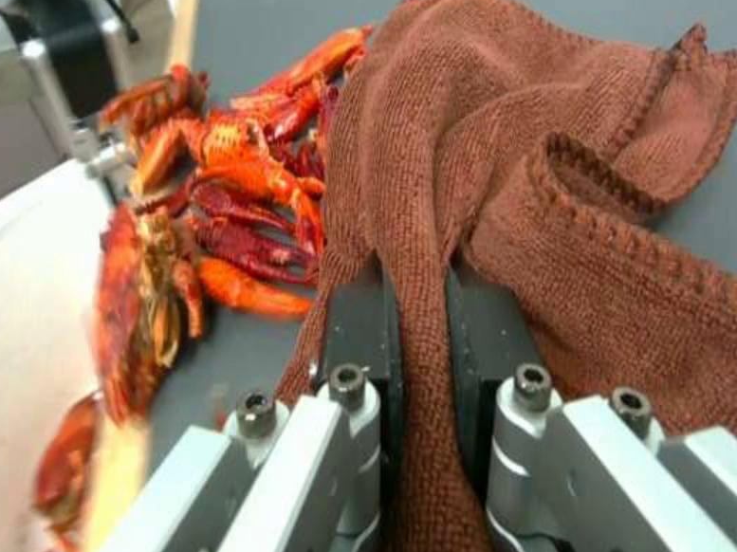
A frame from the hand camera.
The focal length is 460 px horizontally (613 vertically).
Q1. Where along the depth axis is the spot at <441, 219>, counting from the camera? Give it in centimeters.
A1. The depth is 12.7 cm.

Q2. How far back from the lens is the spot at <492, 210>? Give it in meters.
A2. It's roughly 0.129 m from the lens.

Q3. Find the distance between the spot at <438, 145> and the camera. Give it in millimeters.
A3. Somewhere near 134 mm.

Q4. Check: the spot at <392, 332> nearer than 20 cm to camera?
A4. yes

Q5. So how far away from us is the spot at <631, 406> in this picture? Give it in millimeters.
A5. 83 mm or so.

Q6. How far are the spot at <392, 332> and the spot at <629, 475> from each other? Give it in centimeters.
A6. Roughly 5.1 cm.

